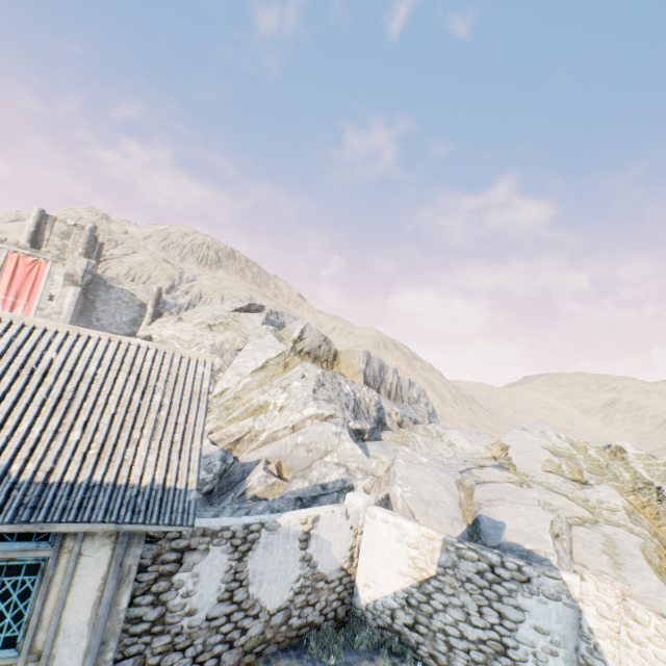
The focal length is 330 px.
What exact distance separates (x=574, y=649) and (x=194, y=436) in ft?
30.9

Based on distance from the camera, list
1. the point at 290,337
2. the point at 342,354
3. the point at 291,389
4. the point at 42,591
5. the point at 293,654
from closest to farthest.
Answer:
the point at 42,591, the point at 293,654, the point at 291,389, the point at 290,337, the point at 342,354

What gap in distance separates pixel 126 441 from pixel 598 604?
33.5 feet

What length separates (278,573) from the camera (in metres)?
7.91

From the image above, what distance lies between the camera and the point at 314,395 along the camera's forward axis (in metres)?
20.8

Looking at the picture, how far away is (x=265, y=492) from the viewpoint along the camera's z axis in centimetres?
1459

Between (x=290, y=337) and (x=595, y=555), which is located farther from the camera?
(x=290, y=337)

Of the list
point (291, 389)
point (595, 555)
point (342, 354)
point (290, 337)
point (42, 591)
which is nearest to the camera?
point (42, 591)

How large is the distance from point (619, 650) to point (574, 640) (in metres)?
0.81

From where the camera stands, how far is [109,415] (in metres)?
6.34

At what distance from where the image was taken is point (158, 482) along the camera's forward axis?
5.95 meters

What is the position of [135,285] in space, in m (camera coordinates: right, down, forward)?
(-22.39, -5.38, 37.81)

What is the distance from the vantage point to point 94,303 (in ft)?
118

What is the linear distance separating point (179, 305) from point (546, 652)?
137 ft

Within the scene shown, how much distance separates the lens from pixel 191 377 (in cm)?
777

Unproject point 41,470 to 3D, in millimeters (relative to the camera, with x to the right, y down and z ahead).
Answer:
(-4657, 2200, 5312)

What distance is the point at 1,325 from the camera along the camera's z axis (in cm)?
659

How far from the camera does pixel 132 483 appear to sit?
5.77 m

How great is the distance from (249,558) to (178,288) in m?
73.2

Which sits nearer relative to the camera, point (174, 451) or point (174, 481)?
point (174, 481)

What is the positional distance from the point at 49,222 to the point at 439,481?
151ft

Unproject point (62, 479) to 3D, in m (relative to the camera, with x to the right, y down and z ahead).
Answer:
(-4.33, 2.35, 5.34)

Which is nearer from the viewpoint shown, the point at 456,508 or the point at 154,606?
the point at 154,606
